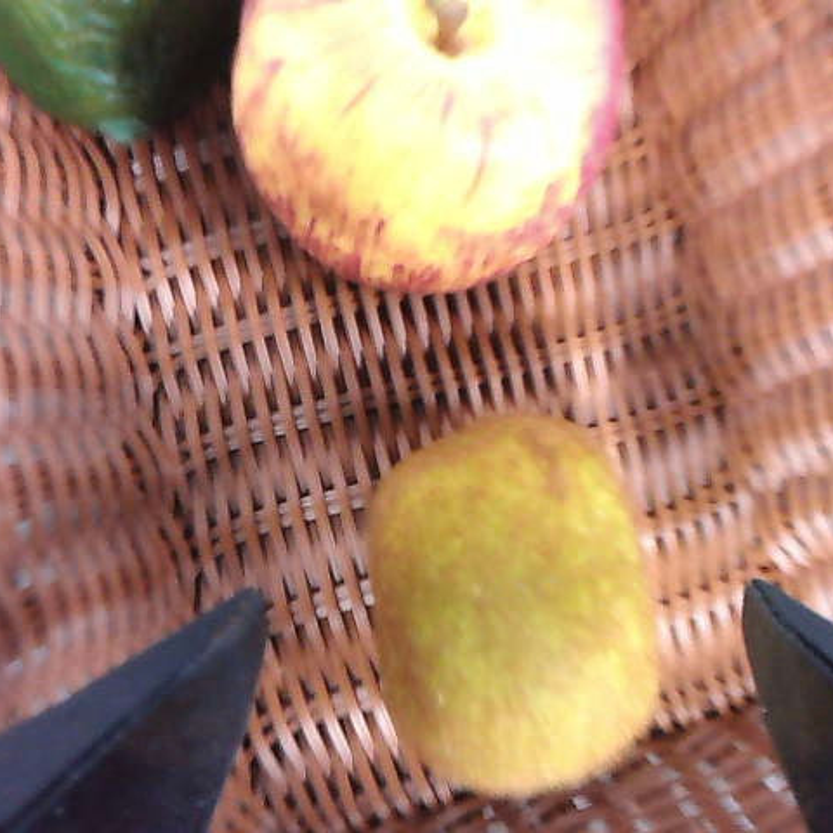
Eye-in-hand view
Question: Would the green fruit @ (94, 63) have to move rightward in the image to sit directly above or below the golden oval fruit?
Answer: yes

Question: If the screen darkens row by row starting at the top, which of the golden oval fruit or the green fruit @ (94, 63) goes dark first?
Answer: the green fruit

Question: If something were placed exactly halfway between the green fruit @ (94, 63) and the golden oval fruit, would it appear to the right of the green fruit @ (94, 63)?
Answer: yes

